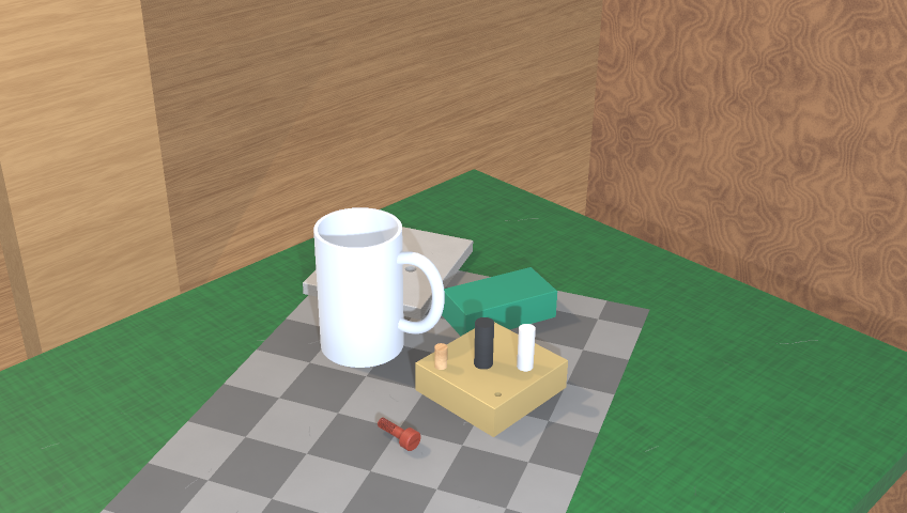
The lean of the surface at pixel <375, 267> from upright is 0 deg.
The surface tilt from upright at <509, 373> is 90 deg.
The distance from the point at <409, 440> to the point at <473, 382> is 70 millimeters.
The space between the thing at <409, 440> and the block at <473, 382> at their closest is 43 millimeters.
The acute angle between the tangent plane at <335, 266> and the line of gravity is 0 deg.
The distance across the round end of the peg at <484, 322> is 14 millimeters.
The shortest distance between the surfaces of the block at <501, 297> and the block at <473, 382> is 13 millimeters.
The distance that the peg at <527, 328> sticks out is 35 millimeters.
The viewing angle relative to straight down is 60 deg.
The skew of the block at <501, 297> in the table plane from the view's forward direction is 63 deg.
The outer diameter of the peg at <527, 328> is 12 millimeters.
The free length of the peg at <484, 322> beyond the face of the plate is 38 millimeters.
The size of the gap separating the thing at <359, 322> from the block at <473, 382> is 19 millimeters.
